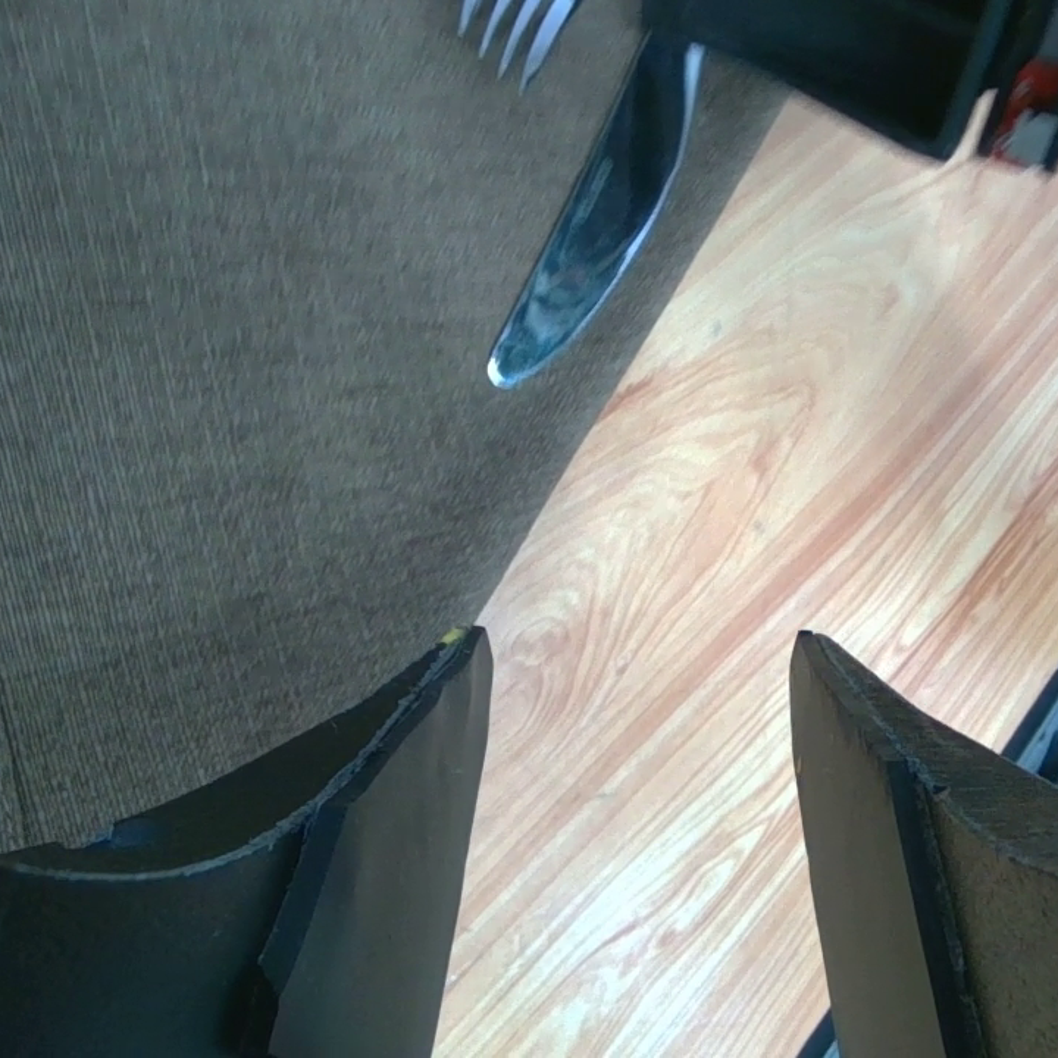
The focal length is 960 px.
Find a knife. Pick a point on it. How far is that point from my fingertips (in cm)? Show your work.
Where the fingertips would meet: at (639, 660), depth ≈ 14.9 cm
Knife: at (626, 178), depth ≈ 22.1 cm
Ahead = object depth − fingertip depth = 22.1 − 14.9 = 7.2 cm
Right of the fingertips ≈ -0.3 cm
Down from the fingertips ≈ -10.2 cm
Total distance = √(ahead² + right² + down²) = √(7.2² + (-0.3)² + (-10.2)²) = 12.5 cm
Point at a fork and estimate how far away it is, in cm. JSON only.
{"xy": [529, 63], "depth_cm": 20.4}
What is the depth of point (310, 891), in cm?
7.1
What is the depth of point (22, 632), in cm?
15.4
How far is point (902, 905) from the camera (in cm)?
8.6
